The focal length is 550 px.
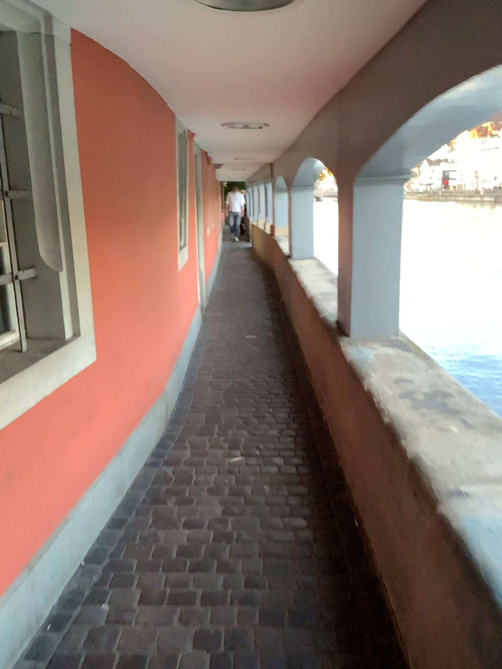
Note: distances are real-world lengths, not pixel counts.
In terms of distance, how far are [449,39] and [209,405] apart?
2.66 metres

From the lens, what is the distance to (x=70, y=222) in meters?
2.01

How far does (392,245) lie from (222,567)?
182 cm

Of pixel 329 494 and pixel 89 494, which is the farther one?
pixel 329 494

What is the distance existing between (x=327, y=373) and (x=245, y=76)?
1.55m

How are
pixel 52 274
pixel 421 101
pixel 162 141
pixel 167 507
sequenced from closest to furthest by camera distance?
1. pixel 421 101
2. pixel 52 274
3. pixel 167 507
4. pixel 162 141

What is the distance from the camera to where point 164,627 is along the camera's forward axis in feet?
5.98

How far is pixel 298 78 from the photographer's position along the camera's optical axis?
2.71 metres

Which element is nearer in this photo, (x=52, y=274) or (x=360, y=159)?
(x=52, y=274)

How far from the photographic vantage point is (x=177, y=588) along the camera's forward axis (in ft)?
6.59

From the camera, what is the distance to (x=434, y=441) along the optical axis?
1778mm

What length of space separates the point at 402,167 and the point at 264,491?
1691 mm

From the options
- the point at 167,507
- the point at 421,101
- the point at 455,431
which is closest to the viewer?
the point at 421,101

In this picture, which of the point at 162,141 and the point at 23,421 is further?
the point at 162,141

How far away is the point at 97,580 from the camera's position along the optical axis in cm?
205

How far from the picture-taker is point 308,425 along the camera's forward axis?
3.37 metres

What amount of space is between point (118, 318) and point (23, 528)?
105 cm

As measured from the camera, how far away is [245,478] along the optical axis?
276 cm

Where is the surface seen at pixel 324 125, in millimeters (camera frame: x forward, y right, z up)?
(3236, 433, 1177)

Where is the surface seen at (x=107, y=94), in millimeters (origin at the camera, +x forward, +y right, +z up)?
(2326, -598, 977)

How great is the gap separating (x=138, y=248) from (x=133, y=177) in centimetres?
34

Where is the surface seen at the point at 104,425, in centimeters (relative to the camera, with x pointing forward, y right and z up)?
(241, -63, -43)

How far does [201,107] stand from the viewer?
140 inches
